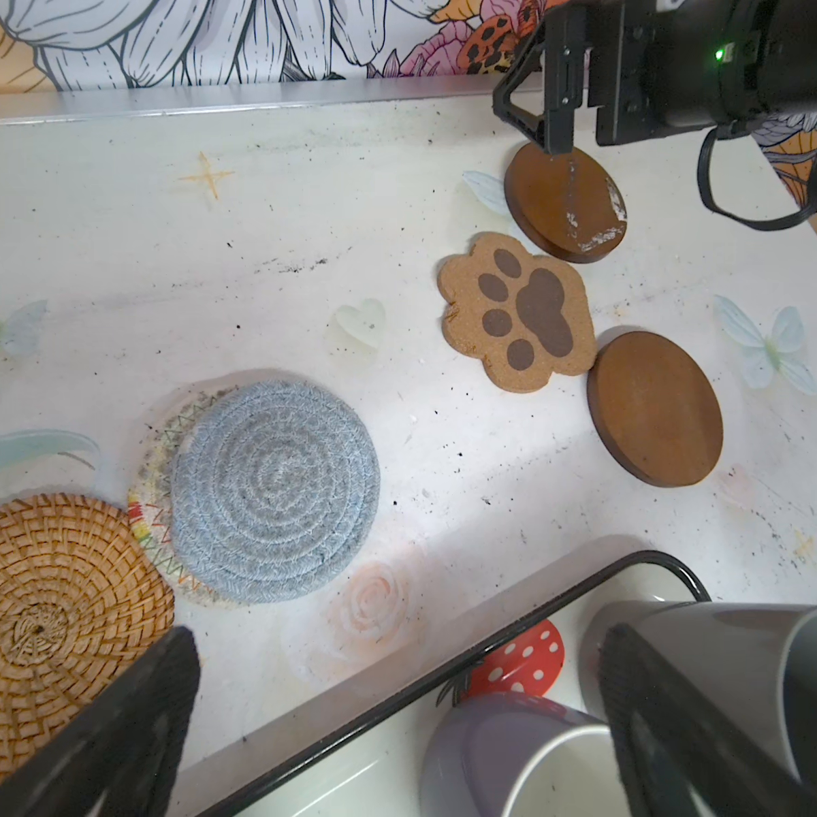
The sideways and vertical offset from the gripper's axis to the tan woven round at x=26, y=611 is 163mm left and 82mm down.
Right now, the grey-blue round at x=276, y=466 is 163mm from the gripper tips.
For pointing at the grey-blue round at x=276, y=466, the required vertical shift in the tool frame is down.
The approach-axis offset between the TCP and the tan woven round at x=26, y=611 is 81mm.
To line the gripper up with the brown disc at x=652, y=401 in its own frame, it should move 186mm right and 66mm down.
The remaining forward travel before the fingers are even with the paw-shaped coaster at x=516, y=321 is 251mm.
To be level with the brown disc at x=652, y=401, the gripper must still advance 232mm.
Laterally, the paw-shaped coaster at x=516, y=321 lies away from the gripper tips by 85mm right.
